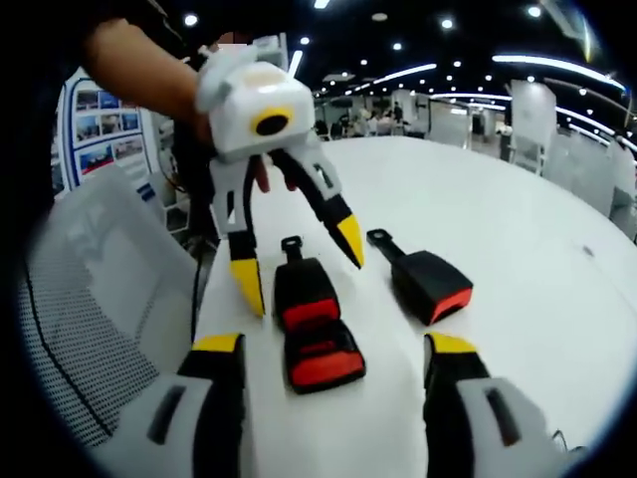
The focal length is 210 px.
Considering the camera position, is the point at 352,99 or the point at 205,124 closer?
the point at 205,124

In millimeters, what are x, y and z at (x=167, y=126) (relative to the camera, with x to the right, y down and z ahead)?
(-1574, -1158, 1400)

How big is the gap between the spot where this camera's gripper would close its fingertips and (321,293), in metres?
0.044

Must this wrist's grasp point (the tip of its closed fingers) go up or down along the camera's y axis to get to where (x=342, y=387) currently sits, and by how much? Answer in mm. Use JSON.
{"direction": "down", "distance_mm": 40}

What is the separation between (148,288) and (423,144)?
132.6 cm

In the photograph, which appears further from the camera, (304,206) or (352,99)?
(352,99)

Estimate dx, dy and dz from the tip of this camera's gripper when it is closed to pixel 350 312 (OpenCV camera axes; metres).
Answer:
(0.019, 0.000, 0.055)

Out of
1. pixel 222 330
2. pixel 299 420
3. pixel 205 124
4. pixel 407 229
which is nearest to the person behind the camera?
pixel 299 420

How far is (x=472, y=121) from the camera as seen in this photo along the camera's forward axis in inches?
149.15

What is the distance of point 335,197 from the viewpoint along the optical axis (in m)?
0.179

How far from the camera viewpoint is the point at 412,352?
137mm

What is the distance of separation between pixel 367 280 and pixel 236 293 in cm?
14.5

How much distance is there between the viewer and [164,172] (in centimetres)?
82.1

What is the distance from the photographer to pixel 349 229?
0.601 feet

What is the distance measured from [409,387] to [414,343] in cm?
3.9

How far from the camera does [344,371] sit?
0.375 feet

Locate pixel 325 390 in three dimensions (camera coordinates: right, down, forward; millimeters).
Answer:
(0, 104, 121)

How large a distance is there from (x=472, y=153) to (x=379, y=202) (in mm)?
886

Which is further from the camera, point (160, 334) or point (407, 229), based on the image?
point (407, 229)

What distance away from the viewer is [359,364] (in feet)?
0.382

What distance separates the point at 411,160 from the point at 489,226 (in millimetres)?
463

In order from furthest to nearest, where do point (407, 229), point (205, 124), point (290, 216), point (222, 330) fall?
point (290, 216)
point (407, 229)
point (222, 330)
point (205, 124)

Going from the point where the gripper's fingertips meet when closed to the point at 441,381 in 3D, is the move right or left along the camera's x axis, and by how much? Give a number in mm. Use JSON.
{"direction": "right", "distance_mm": 37}

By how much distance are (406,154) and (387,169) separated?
0.279 m

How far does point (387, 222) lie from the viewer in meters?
0.309

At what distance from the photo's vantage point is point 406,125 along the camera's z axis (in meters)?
4.635

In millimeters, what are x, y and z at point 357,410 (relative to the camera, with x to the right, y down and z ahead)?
(22, 112, 105)
